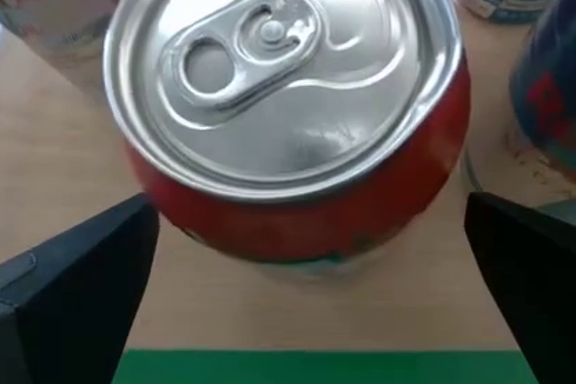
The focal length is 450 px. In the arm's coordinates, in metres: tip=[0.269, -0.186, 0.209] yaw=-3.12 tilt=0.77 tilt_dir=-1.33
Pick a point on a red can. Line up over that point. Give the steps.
Red can: pixel (290, 89)
Going straight down, the gripper lands at: (324, 219)
Error right in the picture ≈ 0.000 m
Error up in the picture ≈ 0.014 m
Picture right, in the arm's axes = (cos(yaw), sin(yaw)) = (cos(-3.12), sin(-3.12)) = (-1.000, -0.022)
Picture up, in the arm's axes = (-sin(yaw), cos(yaw)) = (0.022, -1.000)
Move = error right × picture right + error up × picture up = 0.000 × (-1.000, -0.022) + 0.014 × (0.022, -1.000) = (0.000, -0.014) m
Target = tip + move = (0.269, -0.186) + (0.000, -0.014) = (0.269, -0.200) m
Distance to move = √(0.000² + (-0.014)²) = 0.014 m
Already lined up (within 0.02 m)? 0.014 < 0.02, so yes
